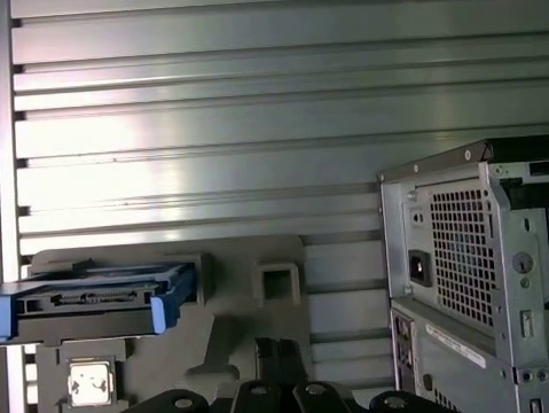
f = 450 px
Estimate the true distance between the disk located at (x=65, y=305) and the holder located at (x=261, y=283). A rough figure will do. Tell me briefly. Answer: Close to 148 mm.
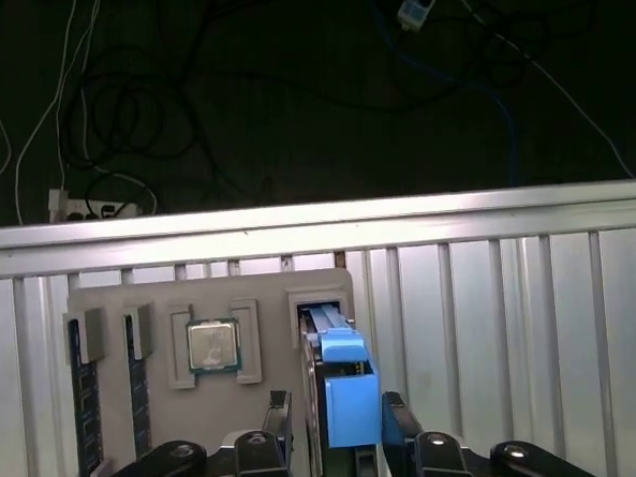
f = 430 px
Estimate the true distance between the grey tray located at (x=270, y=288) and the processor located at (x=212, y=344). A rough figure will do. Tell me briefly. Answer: Close to 56 mm.
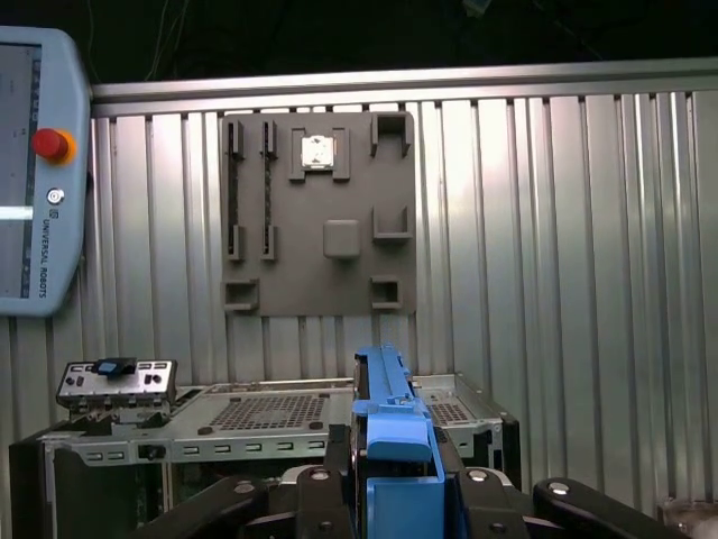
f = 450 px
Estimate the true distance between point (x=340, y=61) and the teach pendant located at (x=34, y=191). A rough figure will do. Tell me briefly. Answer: Close to 1065 mm.
